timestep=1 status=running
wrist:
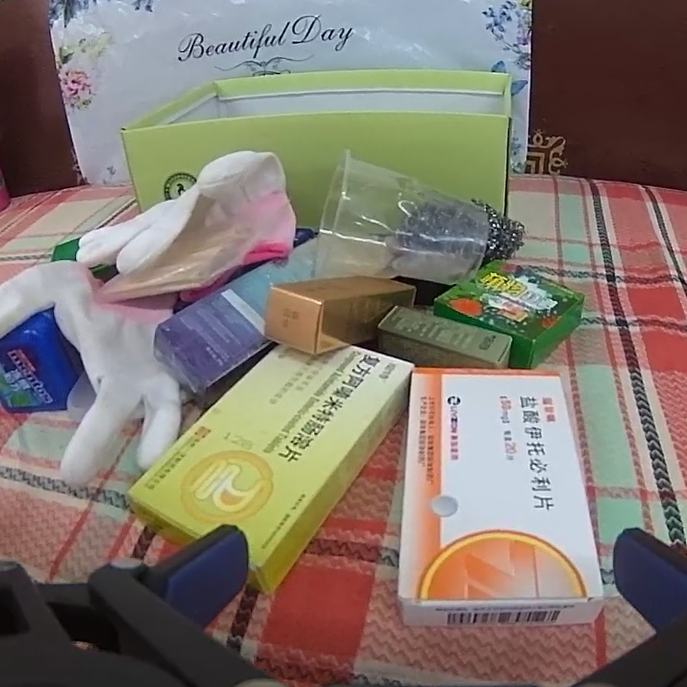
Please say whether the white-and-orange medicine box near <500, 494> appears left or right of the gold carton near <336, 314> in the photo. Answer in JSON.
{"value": "right"}
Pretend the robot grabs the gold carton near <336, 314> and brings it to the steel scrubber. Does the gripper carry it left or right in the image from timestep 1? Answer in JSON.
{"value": "right"}
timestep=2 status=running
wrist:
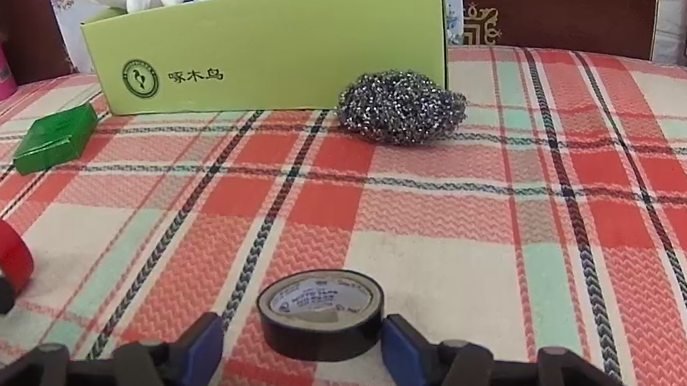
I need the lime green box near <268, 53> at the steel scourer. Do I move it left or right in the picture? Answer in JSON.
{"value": "right"}
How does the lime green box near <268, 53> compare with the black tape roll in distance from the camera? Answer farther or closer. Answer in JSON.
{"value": "farther"}
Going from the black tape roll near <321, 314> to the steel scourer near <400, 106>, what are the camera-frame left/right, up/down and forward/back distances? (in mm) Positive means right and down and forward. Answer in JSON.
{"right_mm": 51, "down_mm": -92, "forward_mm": 112}
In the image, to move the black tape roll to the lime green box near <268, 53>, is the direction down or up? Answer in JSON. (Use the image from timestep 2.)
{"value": "up"}
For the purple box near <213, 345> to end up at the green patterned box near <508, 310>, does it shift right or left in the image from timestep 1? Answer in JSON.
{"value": "right"}
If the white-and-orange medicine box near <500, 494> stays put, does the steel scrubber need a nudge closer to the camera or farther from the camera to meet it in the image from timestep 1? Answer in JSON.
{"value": "closer"}
